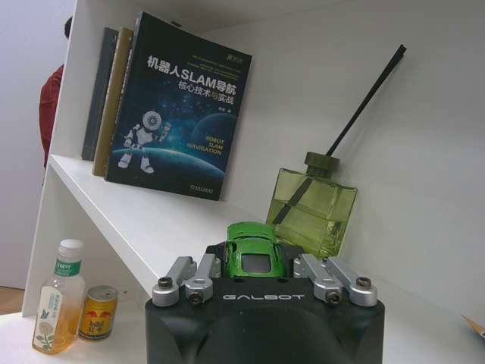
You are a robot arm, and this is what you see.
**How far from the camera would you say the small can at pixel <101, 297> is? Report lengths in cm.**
Maybe 59.2 cm.

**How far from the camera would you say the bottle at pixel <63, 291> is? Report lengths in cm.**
Maybe 52.3 cm.

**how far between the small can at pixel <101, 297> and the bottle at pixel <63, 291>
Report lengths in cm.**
Around 8.6 cm, point to point.

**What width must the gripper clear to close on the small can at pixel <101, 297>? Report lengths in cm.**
It measures about 6.0 cm.

